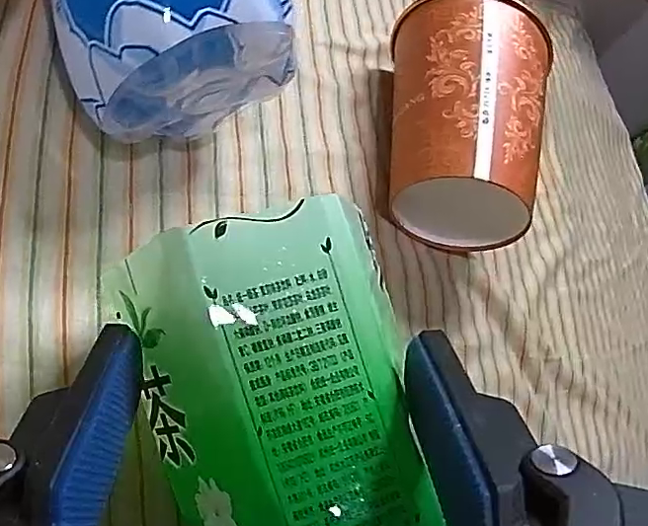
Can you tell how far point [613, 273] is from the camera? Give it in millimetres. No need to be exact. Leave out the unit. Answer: 332
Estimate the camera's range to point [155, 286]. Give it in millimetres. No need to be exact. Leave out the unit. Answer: 115
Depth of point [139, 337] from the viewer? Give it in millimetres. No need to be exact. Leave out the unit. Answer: 118
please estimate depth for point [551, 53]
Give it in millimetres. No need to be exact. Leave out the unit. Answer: 235
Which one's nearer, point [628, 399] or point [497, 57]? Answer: point [497, 57]
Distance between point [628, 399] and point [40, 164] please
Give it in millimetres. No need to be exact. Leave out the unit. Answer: 305
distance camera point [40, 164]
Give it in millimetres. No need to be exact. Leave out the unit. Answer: 154
